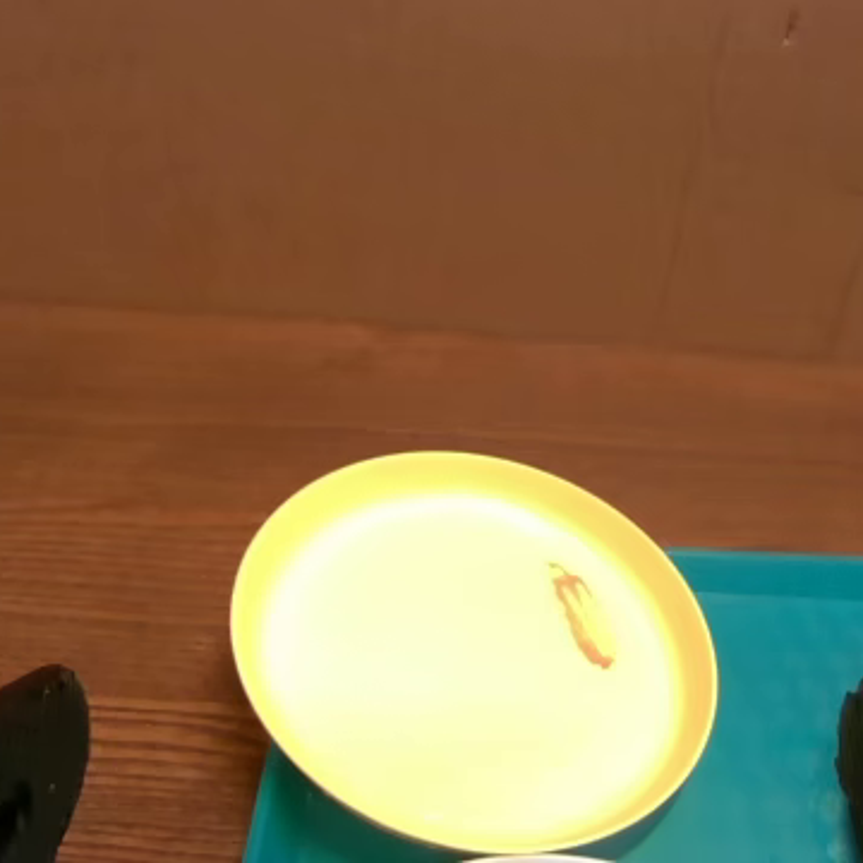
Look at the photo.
- fingertip distance (the blue plate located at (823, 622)): 12.5 inches
